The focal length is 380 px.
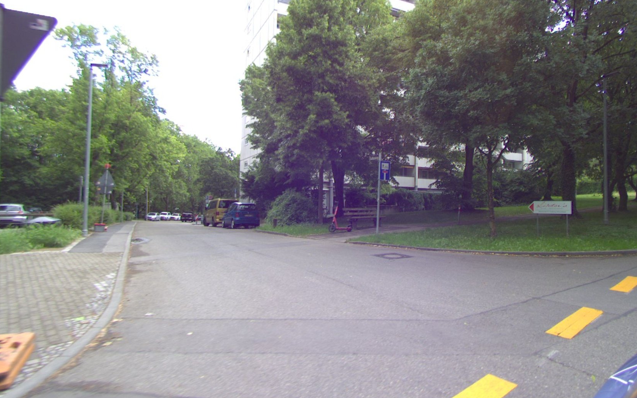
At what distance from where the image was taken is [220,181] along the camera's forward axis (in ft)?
219

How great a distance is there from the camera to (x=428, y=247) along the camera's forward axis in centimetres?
1083

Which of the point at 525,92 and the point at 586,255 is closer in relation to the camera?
the point at 586,255

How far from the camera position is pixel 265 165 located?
26.5m

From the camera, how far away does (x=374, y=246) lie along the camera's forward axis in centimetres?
1152

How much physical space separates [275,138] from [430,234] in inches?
378

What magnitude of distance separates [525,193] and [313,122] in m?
33.8

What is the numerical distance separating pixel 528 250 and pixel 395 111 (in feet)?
55.8

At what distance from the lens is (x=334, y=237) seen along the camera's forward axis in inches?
533

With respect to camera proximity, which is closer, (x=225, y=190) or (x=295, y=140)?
(x=295, y=140)

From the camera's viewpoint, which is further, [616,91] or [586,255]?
[616,91]

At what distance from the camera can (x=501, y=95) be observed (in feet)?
36.1

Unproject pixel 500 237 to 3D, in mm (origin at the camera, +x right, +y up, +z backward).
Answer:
(5805, -1188, -12254)

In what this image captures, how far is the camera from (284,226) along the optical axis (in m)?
19.5

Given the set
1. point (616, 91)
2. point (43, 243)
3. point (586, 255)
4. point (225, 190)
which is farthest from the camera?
point (225, 190)

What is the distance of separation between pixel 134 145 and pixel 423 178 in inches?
1321

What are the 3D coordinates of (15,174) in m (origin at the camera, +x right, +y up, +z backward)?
(-42.07, 3.22, -52.74)

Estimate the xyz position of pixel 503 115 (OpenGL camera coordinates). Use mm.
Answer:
(6081, 2626, -12460)

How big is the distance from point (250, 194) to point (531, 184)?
30029 millimetres

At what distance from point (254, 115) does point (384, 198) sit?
17.2 m

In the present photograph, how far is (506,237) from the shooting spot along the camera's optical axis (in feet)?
41.9

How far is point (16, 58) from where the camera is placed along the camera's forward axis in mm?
3211

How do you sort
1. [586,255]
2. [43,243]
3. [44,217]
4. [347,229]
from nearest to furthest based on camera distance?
[586,255], [43,243], [44,217], [347,229]
